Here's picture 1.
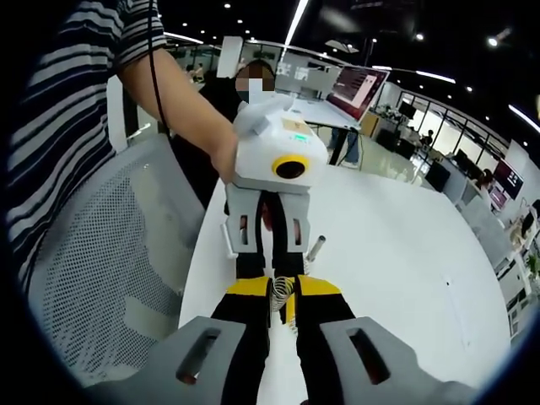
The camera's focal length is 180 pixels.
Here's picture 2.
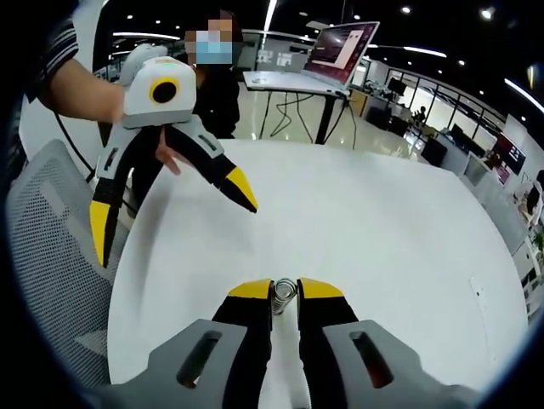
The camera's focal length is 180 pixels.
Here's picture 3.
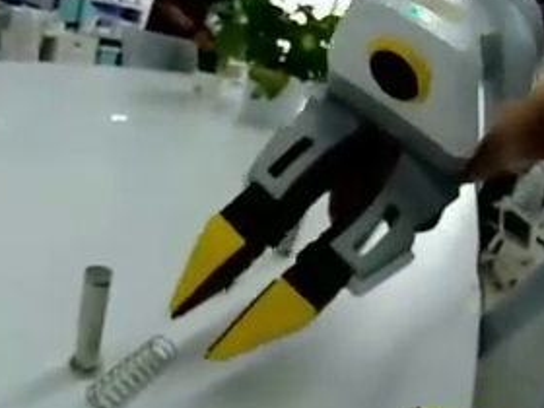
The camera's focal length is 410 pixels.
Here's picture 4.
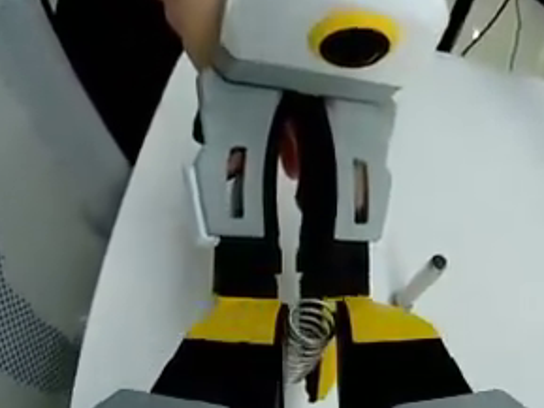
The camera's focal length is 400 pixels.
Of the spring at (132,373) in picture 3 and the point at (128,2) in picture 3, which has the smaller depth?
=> spring at (132,373) in picture 3
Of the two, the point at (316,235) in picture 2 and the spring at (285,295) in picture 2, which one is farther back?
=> point at (316,235) in picture 2
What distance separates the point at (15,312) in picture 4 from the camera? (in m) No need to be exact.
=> 0.19
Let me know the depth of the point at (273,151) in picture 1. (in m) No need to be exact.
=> 0.12
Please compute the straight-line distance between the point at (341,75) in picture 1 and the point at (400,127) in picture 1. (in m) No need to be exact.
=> 4.39
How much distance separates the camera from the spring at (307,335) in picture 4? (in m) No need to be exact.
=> 0.13
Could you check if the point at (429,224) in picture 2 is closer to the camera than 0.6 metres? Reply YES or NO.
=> YES
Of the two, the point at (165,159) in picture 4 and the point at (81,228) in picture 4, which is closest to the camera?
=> point at (81,228) in picture 4
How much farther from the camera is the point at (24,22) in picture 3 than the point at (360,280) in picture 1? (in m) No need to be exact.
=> 1.81
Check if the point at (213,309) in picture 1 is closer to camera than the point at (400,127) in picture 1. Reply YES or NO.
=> YES
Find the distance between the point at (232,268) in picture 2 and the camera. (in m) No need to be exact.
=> 0.18
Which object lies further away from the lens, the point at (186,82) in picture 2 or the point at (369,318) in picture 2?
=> point at (369,318) in picture 2
